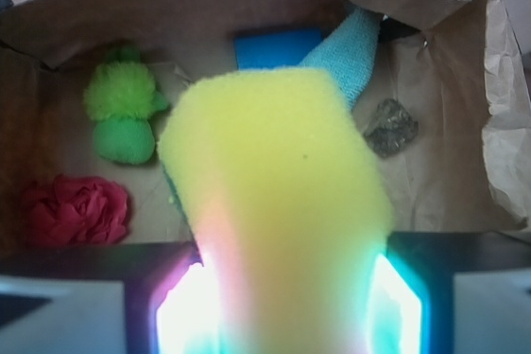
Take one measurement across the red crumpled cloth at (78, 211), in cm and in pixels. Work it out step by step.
Actual size ≈ 6.2 cm
Edge pixels: (22, 211), (128, 211)
Size in pixels = 128 - 22 = 106 px
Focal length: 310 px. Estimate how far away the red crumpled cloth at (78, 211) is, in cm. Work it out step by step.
Distance from the camera = focal length · actual size / size in pixels = 310 · 6.2 / 106 = 18.1 cm
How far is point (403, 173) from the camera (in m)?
0.24
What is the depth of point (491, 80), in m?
0.12
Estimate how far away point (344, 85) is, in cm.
20.3
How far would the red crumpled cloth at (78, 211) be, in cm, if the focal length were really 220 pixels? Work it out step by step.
Distance from the camera = focal length · actual size / size in pixels = 220 · 6.2 / 106 = 12.9 cm
